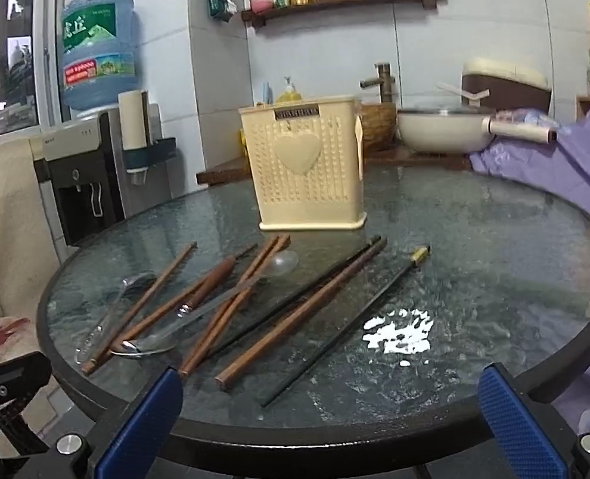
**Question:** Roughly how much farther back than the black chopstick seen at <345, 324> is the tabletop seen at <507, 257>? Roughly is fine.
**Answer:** 7cm.

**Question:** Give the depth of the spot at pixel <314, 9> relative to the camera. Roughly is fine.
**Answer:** 120cm.

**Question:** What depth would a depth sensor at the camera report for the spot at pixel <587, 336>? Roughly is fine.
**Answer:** 18cm.

